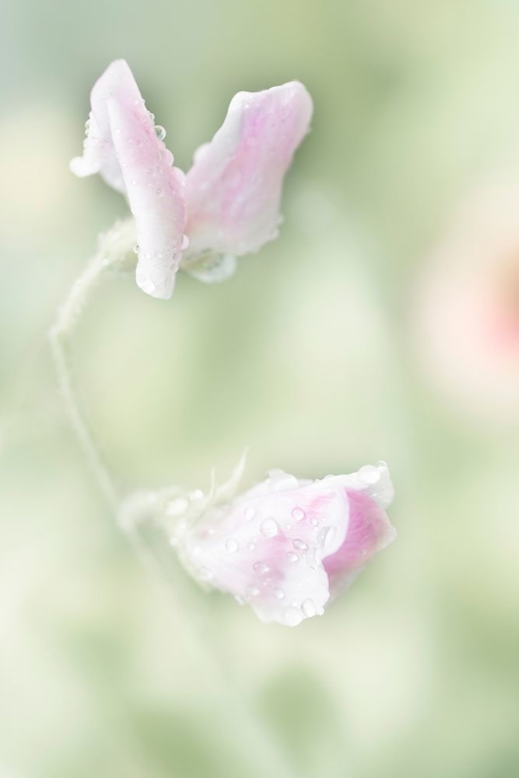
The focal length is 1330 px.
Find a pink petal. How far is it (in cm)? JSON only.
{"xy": [137, 174], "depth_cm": 16.7}
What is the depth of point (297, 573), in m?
0.169
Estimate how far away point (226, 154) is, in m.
0.182
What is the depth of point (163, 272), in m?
0.174
